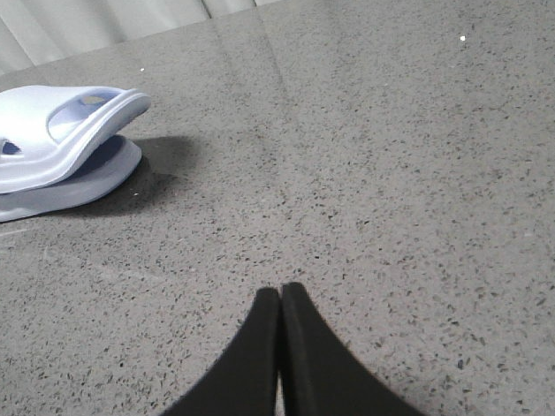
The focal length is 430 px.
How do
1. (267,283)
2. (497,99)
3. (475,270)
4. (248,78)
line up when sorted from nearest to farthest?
(475,270)
(267,283)
(497,99)
(248,78)

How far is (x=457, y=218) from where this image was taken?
226 millimetres

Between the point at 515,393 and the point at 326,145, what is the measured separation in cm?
19.6

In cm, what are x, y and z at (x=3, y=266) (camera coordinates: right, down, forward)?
(-21.6, 4.6, 34.7)

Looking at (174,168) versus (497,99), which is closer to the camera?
(497,99)

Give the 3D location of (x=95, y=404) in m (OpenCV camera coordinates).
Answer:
(-0.093, 0.100, 0.225)

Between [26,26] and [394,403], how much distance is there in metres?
0.862

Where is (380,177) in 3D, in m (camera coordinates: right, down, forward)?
(0.064, -0.019, 0.268)

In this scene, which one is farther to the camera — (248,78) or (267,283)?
(248,78)

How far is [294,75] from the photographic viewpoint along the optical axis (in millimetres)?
409

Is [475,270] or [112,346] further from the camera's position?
[112,346]

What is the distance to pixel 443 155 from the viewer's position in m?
0.263

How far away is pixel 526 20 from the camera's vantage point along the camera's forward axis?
0.336 meters

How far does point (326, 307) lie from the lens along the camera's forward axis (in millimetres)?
216

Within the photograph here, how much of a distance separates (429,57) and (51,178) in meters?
0.298

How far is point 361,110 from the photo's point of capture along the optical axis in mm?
328

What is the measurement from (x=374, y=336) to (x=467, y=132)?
5.86 inches

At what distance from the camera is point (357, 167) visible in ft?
0.928

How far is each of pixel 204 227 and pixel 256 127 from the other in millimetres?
111

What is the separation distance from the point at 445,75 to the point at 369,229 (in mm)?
156

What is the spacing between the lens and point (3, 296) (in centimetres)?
31.7

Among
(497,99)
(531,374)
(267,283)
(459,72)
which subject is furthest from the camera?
(459,72)

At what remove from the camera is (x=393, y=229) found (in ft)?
0.774
